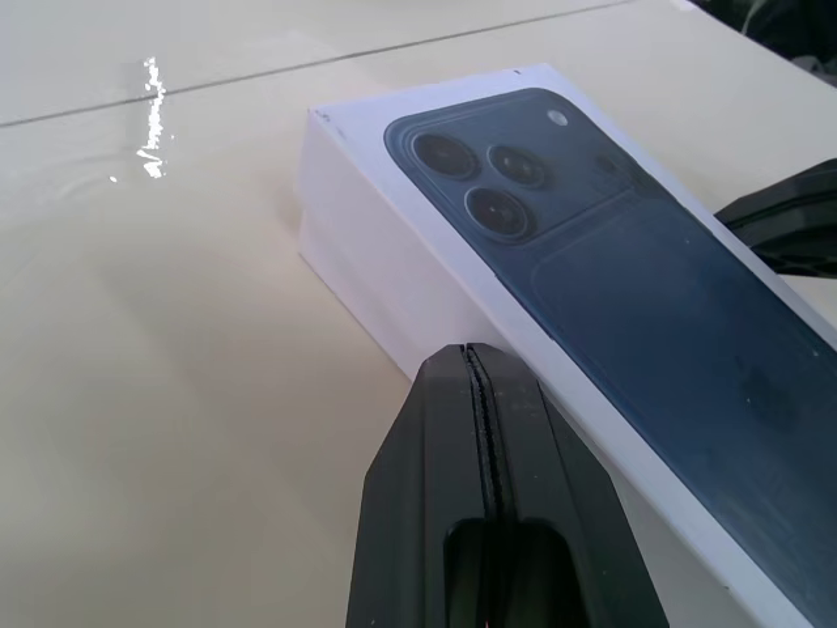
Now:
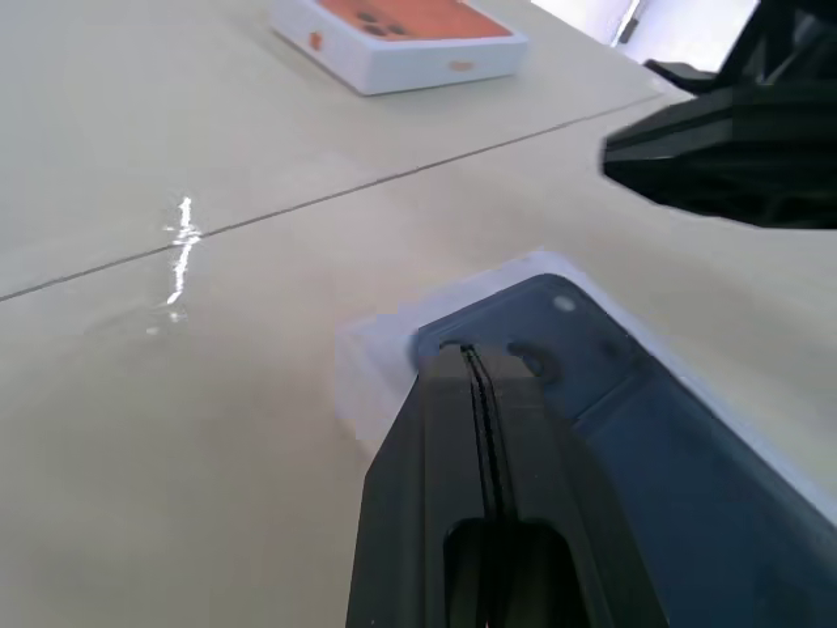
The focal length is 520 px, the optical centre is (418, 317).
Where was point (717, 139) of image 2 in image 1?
moved
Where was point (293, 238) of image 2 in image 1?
[258, 102]
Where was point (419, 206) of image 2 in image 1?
[390, 79]
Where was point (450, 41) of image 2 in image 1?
out of view
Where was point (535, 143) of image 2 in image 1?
[511, 30]
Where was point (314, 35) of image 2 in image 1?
out of view
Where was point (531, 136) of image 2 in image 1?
[507, 24]
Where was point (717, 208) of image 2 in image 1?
moved
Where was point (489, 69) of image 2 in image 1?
out of view
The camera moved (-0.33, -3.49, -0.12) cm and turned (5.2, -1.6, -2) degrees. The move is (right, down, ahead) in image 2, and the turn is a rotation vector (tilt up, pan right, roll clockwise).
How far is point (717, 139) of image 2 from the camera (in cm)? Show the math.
Same point in image 1: it moved, so can't triangulate
Depth: about 12.2 cm
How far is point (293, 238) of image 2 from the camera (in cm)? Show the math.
Same point in image 1: (258, 102)
Lens distortion: small
Without the rotation = (258, 102) rotated by (-5.2, 1.6, 2) degrees = (285, 152)
Disparity in y = 152 - 238 = -86 px
Pixels from centre = 152 - 317 = -165 px
Depth = (focal length * move down - pixels from centre * move ahead) / disparity = (520 * (-3.49) - (-165) * (-0.12)) / (-86) = (-1814.8 - 19.8) / (-86) = -1834.6 / (-86) = 21.3 cm
